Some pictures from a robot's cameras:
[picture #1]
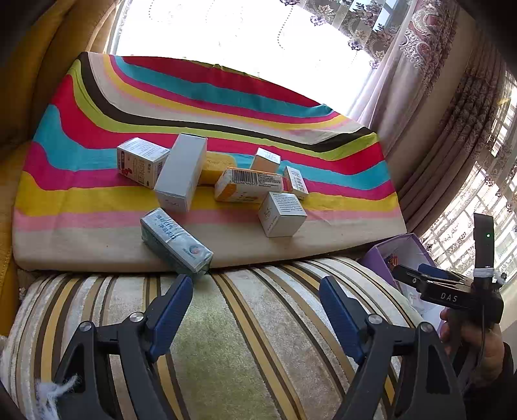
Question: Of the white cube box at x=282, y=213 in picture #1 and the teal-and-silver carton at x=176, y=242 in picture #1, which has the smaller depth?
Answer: the teal-and-silver carton

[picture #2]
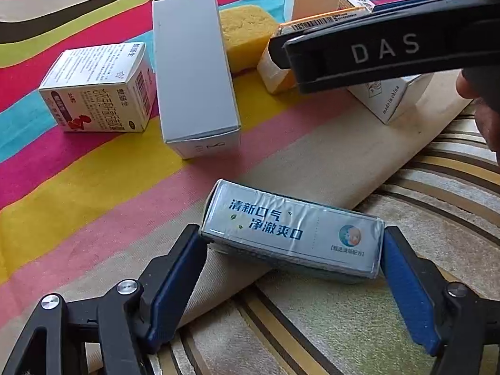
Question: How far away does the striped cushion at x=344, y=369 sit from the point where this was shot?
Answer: 8.8 cm

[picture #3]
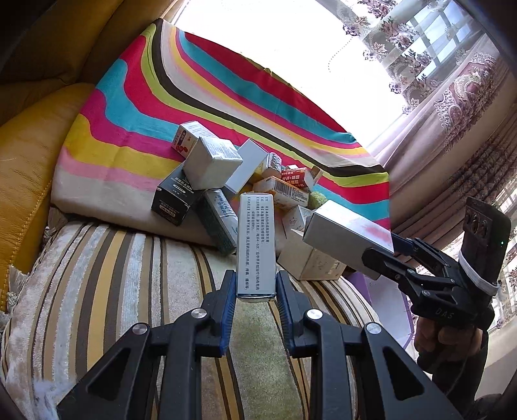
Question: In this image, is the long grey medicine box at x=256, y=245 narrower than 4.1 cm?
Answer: yes

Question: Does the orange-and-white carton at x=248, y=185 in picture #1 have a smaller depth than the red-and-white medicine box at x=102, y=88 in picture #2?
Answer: no

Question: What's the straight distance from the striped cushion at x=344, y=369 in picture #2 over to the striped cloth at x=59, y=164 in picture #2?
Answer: 19.0 cm

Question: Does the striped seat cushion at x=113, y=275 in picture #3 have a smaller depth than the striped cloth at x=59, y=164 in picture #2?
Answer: yes

